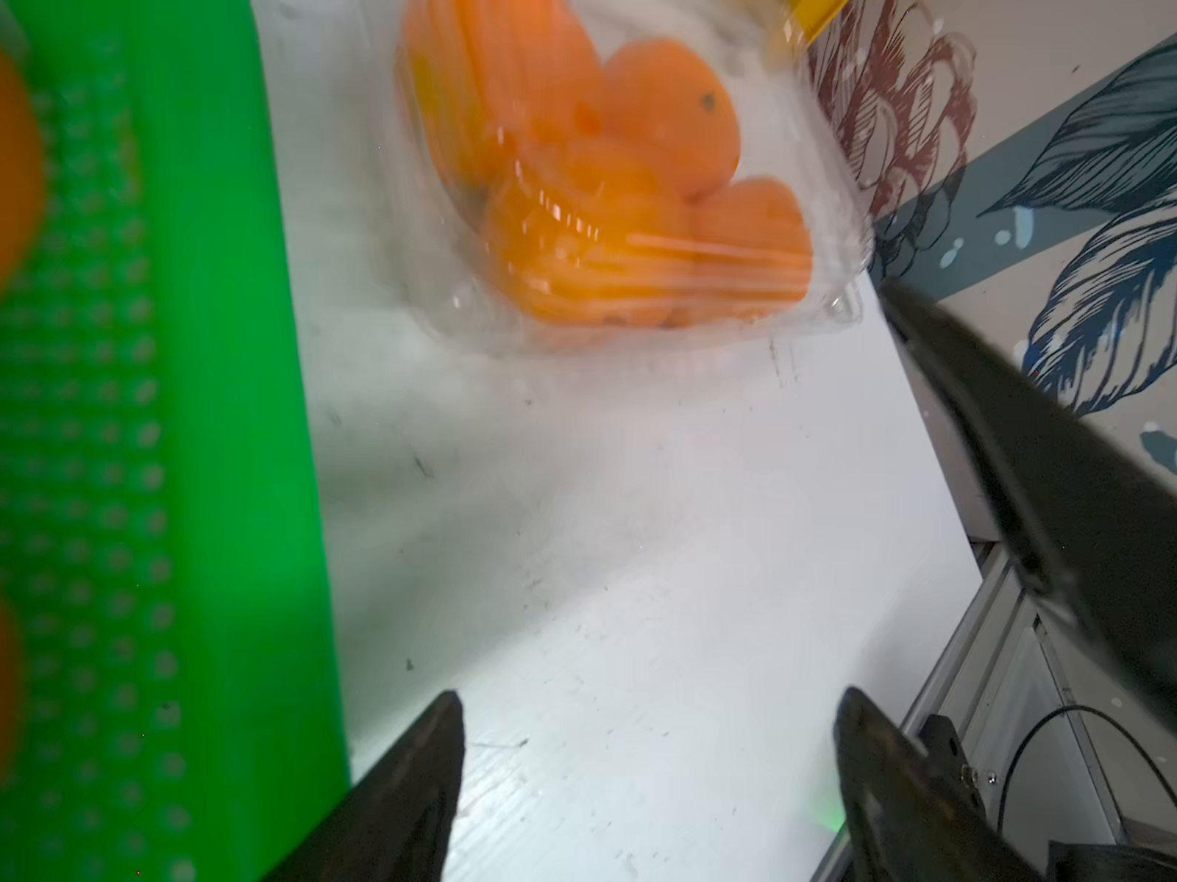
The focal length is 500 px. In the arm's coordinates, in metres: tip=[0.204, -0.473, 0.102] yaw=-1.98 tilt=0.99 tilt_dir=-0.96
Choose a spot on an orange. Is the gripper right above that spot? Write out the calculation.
Orange: pixel (671, 112)
Going straight down, the gripper lands at: (470, 668)
Offset right in the image ≈ 0.040 m
Offset up in the image ≈ 0.201 m
Image right, in the arm's axes = (cos(yaw), sin(yaw)) = (cos(-1.98), sin(-1.98)) = (-0.398, -0.917)
Image up, in the arm's axes = (-sin(yaw), cos(yaw)) = (0.917, -0.398)
Move = offset right · image right + offset up · image up = 0.040 · (-0.398, -0.917) + 0.201 · (0.917, -0.398) = (0.168, -0.117) m
Goal = tip + move = (0.204, -0.473) + (0.168, -0.117) = (0.372, -0.590) m
Length of the move = √(0.168² + (-0.117)²) = 0.205 m
Lined up (within 0.02 m)? 0.205 ≥ 0.02, so no
